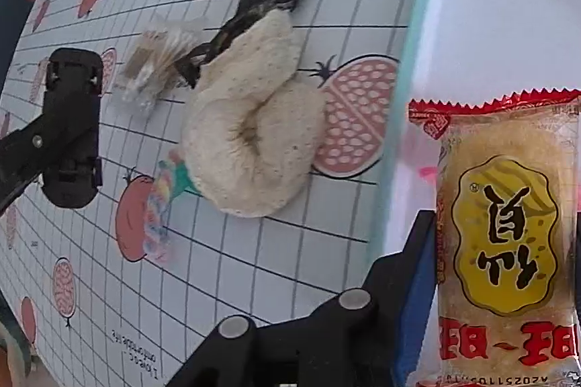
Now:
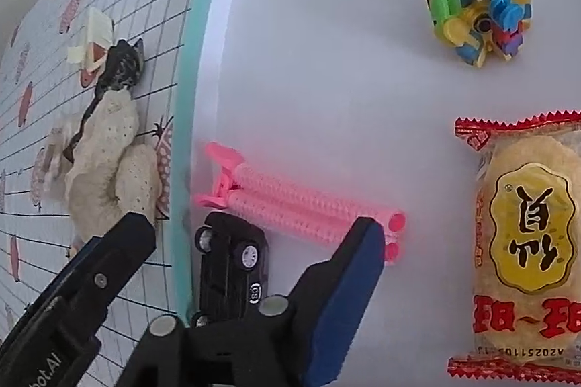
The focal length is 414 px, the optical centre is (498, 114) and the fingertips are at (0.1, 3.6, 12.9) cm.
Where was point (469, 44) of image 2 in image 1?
out of view
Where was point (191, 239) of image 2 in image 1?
[392, 209]
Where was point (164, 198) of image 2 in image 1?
[325, 152]
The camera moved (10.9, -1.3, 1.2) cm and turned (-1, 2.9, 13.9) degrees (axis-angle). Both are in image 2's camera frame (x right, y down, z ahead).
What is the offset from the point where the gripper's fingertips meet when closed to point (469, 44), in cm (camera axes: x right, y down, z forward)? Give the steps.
Same point in image 1: out of view, so can't triangulate
Depth ≈ 15.4 cm
Right of the camera = (x - centre x) * depth / focal length = (469 - 498) * 15.4 / 414 = -1.1 cm
Down from the camera = (y - centre y) * depth / focal length = (44 - 114) * 15.4 / 414 = -2.6 cm
From the fingertips = (right, down, depth) - fingertips = (-1.1, -2.6, 15.4) - (0.1, 3.6, 12.9) = (-1.2, -6.2, 2.5) cm
Is that point where the fingertips would close? no
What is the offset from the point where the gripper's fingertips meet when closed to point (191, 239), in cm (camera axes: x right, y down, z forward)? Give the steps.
Same point in image 1: (392, 209)
Lens distortion: too large to triangulate
Depth ≈ 15.6 cm
Right of the camera ≈ -15.2 cm
Down from the camera ≈ 6.2 cm
From the fingertips = (right, down, depth) - fingertips = (-15.2, 6.2, 15.6) - (0.1, 3.6, 12.9) = (-15.3, 2.6, 2.7) cm
Is that point where the fingertips would close? no
